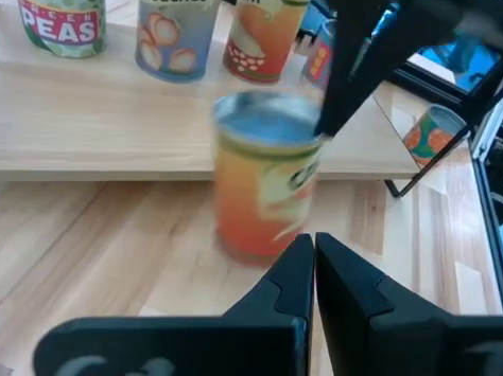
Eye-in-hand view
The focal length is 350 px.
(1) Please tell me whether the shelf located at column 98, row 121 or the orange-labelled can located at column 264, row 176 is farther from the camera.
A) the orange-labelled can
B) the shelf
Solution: B
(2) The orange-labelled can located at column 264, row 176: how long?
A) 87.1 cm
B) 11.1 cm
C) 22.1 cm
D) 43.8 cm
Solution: B
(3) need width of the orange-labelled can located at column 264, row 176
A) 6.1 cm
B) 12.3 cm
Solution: A
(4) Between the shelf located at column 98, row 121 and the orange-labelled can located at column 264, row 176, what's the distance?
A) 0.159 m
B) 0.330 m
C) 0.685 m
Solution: A
